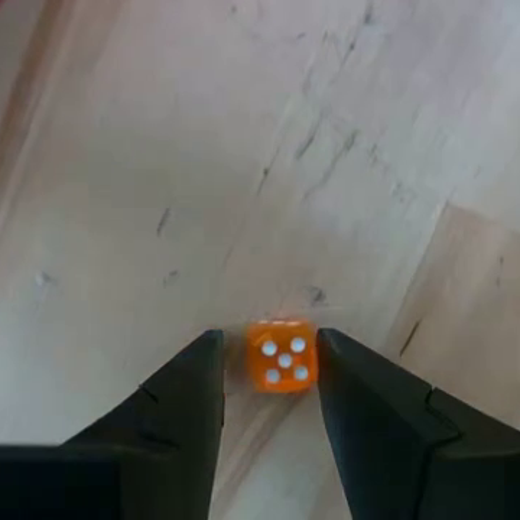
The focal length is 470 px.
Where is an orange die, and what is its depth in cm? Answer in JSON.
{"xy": [279, 340], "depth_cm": 10.2}
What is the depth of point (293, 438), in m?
0.112
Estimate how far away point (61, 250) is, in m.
0.109
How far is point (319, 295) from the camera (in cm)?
11.0
